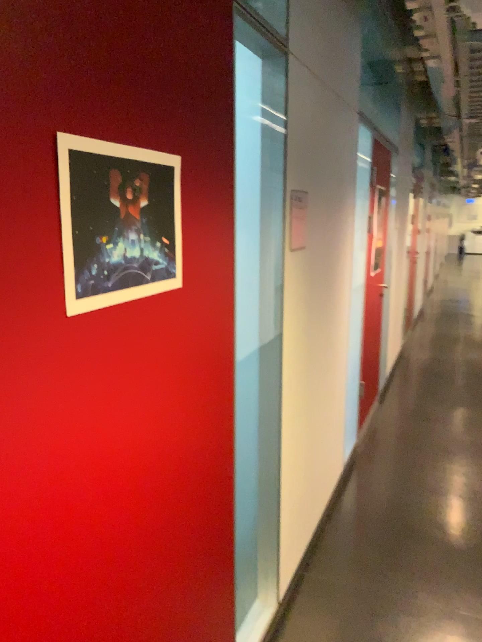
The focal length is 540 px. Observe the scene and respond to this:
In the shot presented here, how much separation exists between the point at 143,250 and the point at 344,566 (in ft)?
6.79

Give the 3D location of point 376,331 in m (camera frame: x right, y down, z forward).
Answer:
(1.03, 0.13, 4.06)

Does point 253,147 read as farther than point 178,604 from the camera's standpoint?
Yes

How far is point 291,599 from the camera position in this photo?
2287mm

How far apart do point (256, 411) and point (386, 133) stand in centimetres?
355

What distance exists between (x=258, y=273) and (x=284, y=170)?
0.37 meters

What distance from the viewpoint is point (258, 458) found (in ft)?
6.79

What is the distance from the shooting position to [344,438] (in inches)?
122

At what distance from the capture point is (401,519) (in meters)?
2.90

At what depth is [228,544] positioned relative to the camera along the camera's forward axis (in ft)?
5.31

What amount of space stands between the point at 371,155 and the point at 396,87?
5.77 ft

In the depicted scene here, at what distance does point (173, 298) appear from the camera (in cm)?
118

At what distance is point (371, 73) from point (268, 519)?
12.5ft

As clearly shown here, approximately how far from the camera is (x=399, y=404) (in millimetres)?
4590

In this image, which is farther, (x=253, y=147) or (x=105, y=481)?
(x=253, y=147)

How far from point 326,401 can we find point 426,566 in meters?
0.90

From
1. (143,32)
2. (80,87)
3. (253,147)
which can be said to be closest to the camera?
(80,87)

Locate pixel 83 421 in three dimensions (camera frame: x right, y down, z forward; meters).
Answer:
(-0.27, 0.18, 0.92)

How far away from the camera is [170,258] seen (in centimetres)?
115

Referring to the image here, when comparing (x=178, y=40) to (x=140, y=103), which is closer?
(x=140, y=103)

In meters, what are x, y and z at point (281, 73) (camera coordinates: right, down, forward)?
(0.14, -0.83, 1.84)

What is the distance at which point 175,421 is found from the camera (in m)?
1.23

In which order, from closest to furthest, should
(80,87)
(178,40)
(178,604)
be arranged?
1. (80,87)
2. (178,40)
3. (178,604)
